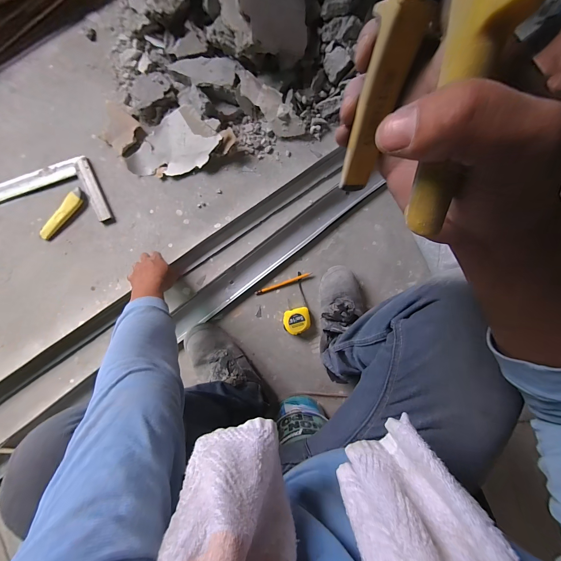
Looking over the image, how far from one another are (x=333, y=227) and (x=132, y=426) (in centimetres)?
60.4

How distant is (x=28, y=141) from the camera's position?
0.655m

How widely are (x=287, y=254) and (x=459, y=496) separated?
1.925ft

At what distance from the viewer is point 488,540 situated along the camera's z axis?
15.1cm

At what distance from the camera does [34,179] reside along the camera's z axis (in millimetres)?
649

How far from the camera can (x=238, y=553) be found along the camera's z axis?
0.484 feet

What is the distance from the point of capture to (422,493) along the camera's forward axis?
0.681ft

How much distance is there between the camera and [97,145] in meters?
0.653

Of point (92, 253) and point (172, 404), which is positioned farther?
point (92, 253)

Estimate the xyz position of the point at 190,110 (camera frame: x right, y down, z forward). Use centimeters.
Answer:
(-21.1, -39.8, 61.9)

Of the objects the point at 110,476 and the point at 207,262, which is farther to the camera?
the point at 207,262

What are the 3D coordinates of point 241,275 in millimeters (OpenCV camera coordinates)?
(-107, -12, 711)

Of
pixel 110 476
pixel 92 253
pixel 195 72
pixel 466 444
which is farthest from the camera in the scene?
pixel 92 253

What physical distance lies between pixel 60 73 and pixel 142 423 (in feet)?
2.772

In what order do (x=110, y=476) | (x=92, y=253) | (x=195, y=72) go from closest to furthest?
(x=110, y=476)
(x=195, y=72)
(x=92, y=253)

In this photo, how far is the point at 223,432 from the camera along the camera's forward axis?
0.788 feet

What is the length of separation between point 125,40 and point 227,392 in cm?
86.2

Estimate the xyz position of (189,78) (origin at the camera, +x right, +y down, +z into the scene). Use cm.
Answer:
(-21.1, -47.0, 61.6)

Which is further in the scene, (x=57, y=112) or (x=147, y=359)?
(x=57, y=112)

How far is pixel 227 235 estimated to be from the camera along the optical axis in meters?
0.689

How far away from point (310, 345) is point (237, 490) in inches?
21.98

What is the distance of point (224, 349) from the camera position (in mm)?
664

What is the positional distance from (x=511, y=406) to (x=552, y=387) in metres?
0.085
